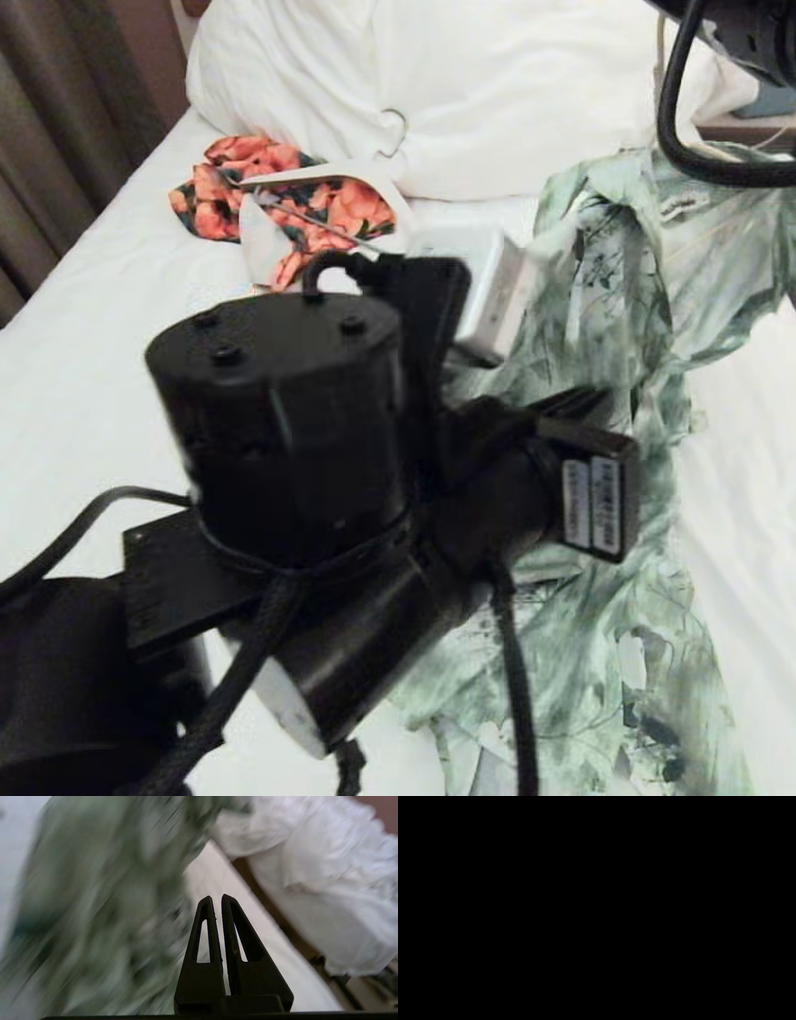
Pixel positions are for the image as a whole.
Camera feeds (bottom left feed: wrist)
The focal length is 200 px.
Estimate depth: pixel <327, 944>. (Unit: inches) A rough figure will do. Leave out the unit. 36
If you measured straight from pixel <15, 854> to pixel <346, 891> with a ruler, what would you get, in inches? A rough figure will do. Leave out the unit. 43
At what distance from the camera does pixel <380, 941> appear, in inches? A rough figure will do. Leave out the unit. 30
